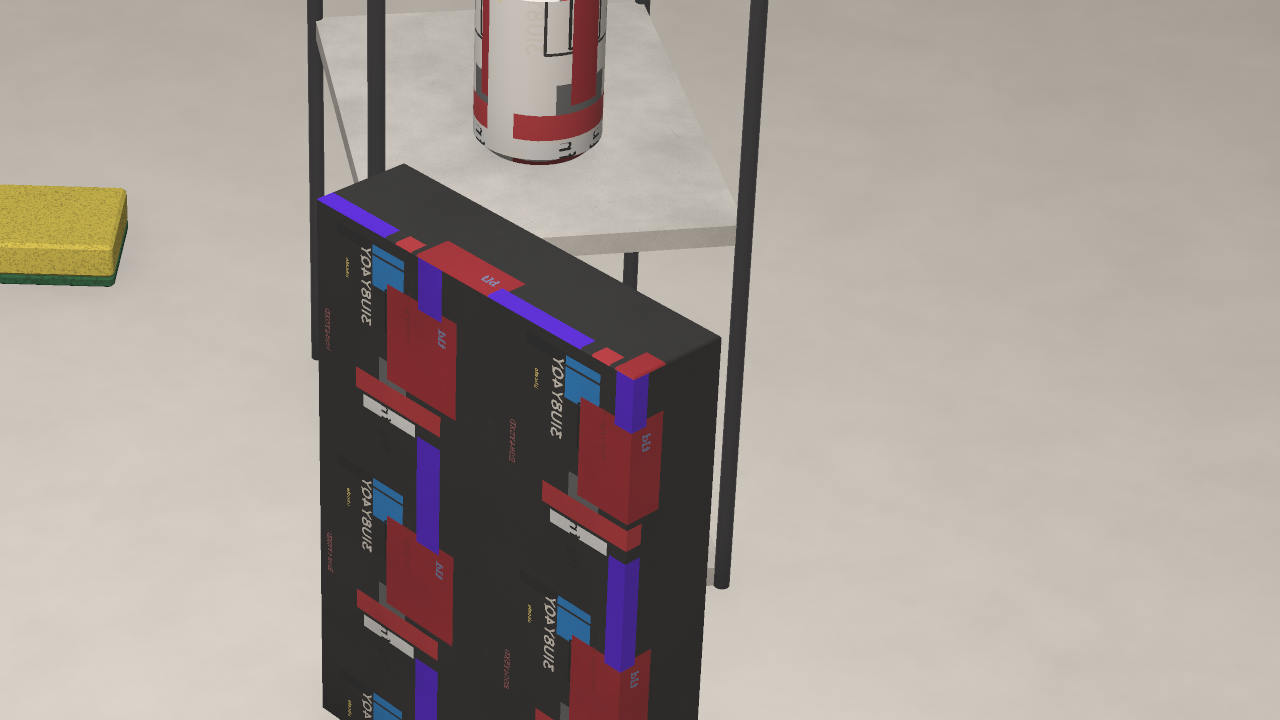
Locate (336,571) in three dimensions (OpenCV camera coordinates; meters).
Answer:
(-0.140, 0.098, 1.550)

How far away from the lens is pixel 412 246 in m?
1.423

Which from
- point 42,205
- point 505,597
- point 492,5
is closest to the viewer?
point 505,597

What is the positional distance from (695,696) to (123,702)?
0.302 m

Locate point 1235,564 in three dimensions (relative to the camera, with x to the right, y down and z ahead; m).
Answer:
(0.308, 0.106, 1.735)

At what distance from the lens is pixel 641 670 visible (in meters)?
1.427

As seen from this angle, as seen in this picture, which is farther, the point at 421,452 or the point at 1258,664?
the point at 1258,664

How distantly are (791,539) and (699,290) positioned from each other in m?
0.255

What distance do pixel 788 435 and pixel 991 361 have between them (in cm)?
14.5

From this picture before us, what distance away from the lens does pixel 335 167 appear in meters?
2.061

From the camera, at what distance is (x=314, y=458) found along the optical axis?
1785 mm

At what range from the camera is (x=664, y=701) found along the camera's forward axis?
144.9cm

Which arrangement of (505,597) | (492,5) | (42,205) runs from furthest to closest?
1. (42,205)
2. (492,5)
3. (505,597)

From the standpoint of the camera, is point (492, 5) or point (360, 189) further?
point (492, 5)

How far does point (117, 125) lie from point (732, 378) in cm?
61.4

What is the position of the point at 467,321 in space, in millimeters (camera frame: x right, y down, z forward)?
(-72, -16, 1408)

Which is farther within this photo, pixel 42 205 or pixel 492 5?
pixel 42 205

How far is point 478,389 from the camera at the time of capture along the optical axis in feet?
4.656

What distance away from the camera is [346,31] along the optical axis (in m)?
1.751

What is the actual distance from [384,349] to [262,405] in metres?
0.381

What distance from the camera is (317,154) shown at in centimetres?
180.1

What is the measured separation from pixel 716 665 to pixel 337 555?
0.211m

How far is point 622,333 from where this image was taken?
1369 millimetres
